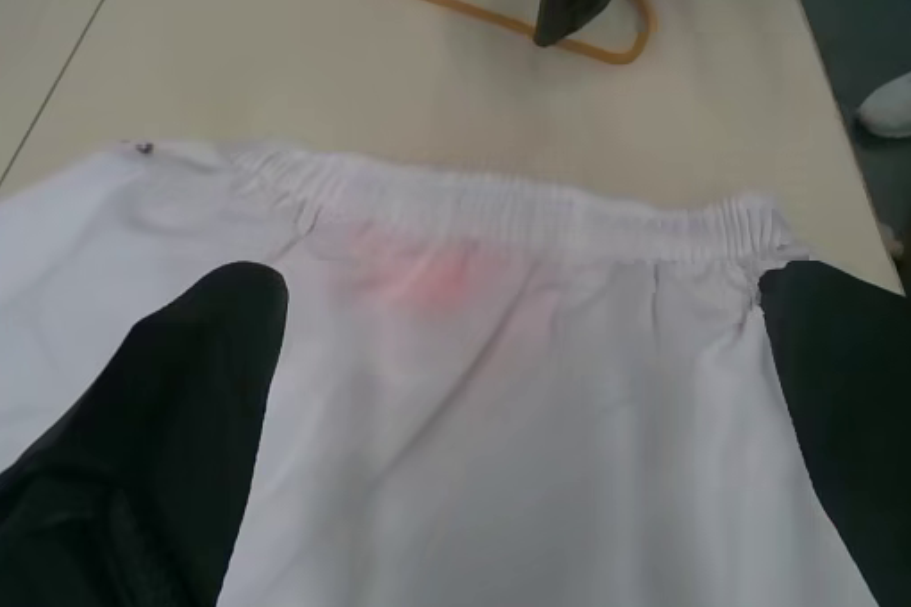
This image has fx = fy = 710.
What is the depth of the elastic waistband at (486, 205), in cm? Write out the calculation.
True size ~ 20.1 cm
Endpoints: (249, 181), (791, 237)
Size in pixels = sqrt((791 - 249)**2 + (237 - 181)**2) = 545 px
Depth = focal length * true size / size in pixels = 710 * 20.1 / 545 = 26.2 cm
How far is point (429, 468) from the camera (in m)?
0.203
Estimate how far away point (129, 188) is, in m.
0.288
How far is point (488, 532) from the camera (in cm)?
19.0
